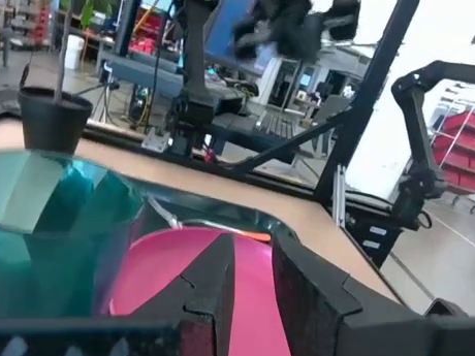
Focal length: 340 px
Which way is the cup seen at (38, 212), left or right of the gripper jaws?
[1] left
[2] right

1

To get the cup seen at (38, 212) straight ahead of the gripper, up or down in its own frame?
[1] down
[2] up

1

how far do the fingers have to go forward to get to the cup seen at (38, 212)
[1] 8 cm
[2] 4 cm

1

